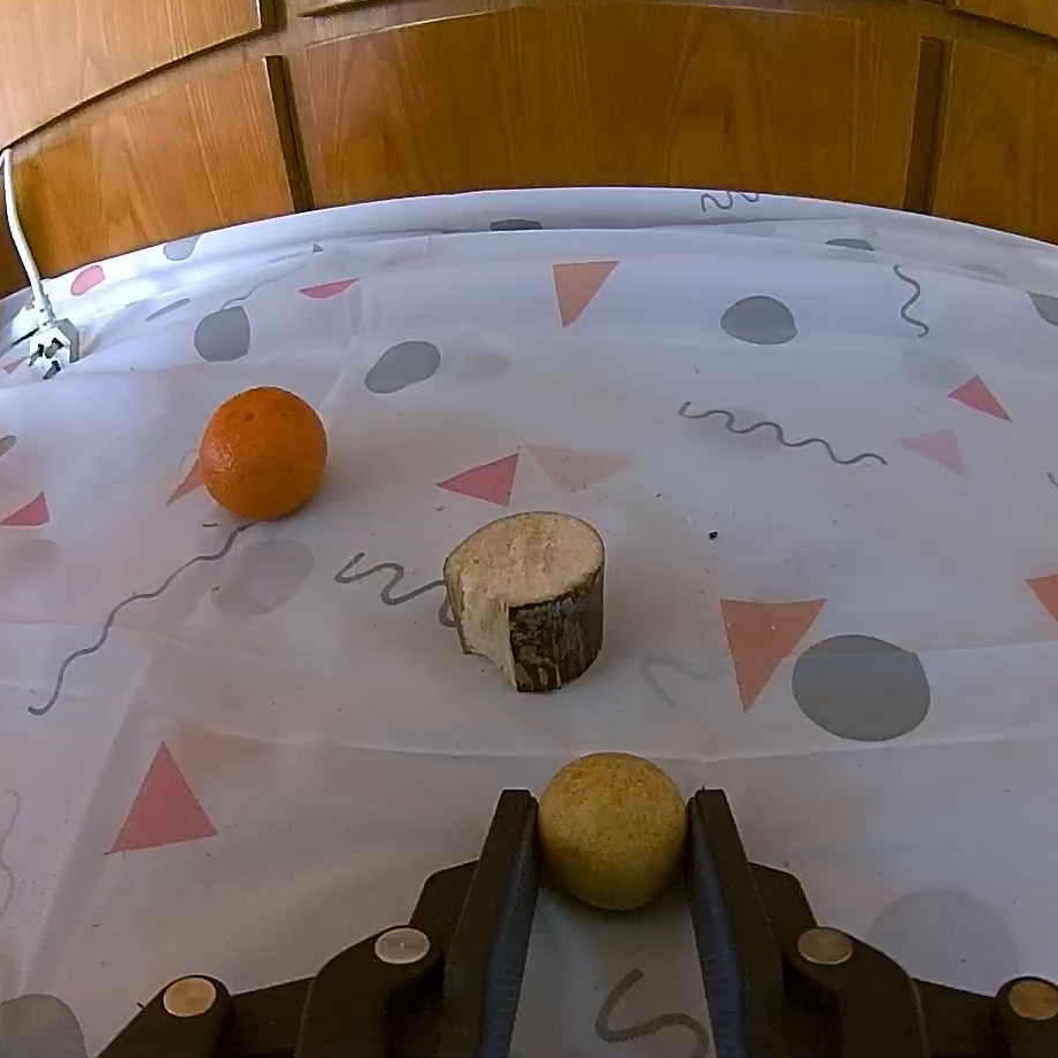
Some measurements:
Of the two objects, the loose orange at (262, 452) and the small tan ball-like fruit at (612, 831), the one with the shorter real length is the small tan ball-like fruit.
toward the small tan ball-like fruit at (612, 831), the camera-relative depth direction for the loose orange at (262, 452): closer
The way the loose orange at (262, 452) must go, vertically in the frame, to land at the small tan ball-like fruit at (612, 831) is down.
Since the loose orange at (262, 452) won't move, the small tan ball-like fruit at (612, 831) must go to the left in the image to meet it.
